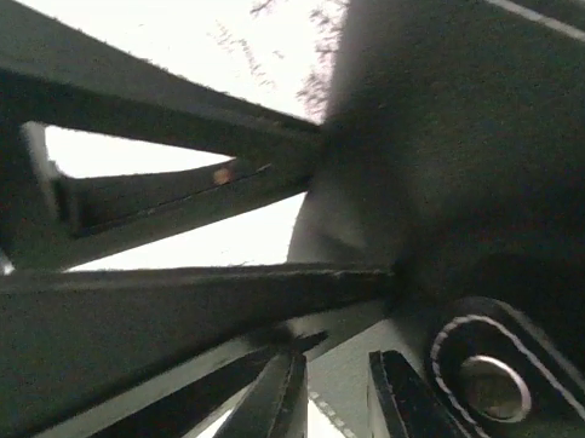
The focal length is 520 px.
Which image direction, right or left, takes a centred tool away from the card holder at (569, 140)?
Left
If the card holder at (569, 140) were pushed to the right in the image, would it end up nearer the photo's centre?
No
